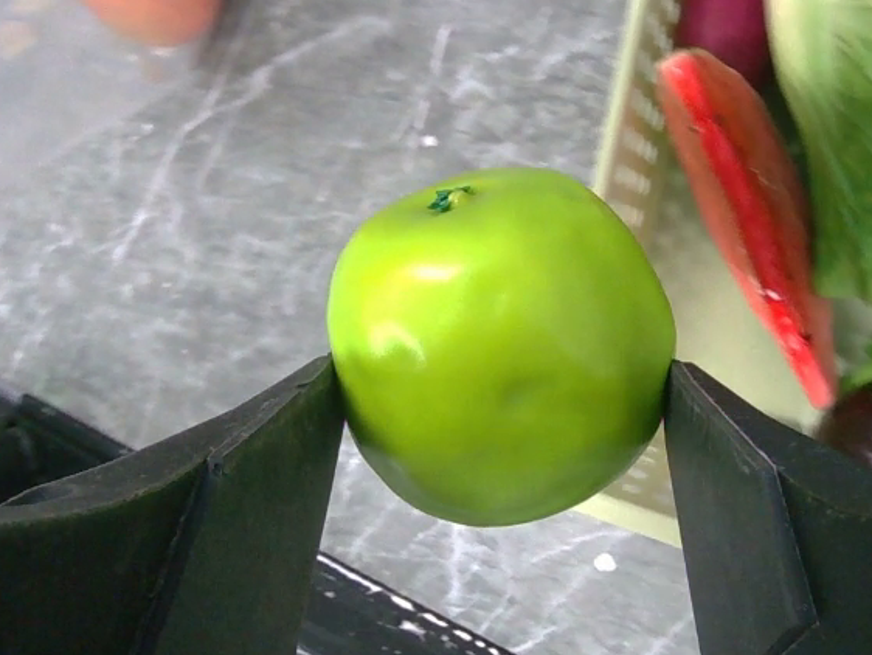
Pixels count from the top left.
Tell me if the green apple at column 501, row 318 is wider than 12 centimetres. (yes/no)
no

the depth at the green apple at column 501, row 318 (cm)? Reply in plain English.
From the viewpoint of this photo, the green apple at column 501, row 318 is 11.9 centimetres away.

